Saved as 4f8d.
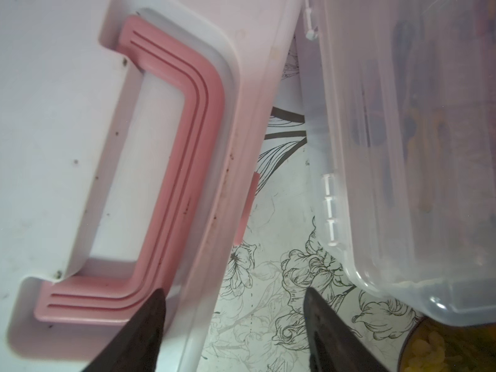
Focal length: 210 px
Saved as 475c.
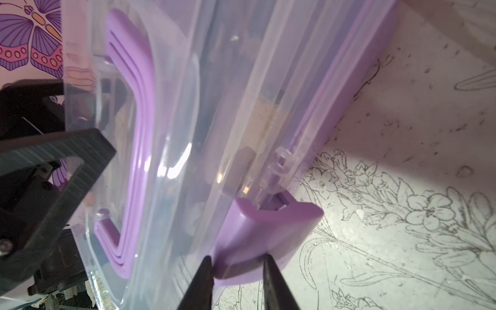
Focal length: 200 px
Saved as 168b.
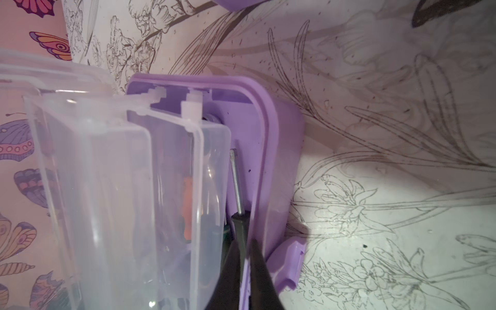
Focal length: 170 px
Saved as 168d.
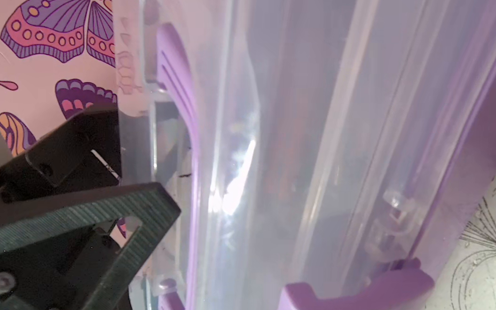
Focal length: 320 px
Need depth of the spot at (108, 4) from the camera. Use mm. 635
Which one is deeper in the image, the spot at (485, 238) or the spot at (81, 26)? spot at (81, 26)
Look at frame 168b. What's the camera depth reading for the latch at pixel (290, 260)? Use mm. 148
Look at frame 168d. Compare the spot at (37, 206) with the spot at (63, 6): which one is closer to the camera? spot at (37, 206)
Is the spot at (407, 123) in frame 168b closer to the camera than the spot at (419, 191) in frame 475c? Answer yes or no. Yes
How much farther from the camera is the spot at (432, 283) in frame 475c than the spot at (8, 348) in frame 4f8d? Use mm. 50
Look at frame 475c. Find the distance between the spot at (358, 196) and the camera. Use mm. 146
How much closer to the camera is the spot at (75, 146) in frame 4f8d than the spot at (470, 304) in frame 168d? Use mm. 57
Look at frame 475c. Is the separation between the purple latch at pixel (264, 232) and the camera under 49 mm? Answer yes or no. No
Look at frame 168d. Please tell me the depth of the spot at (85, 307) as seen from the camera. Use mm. 144
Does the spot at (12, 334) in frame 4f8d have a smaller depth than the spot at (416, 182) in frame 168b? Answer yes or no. Yes
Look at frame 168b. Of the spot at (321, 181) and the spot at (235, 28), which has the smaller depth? spot at (321, 181)
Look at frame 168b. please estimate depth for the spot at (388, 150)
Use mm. 111
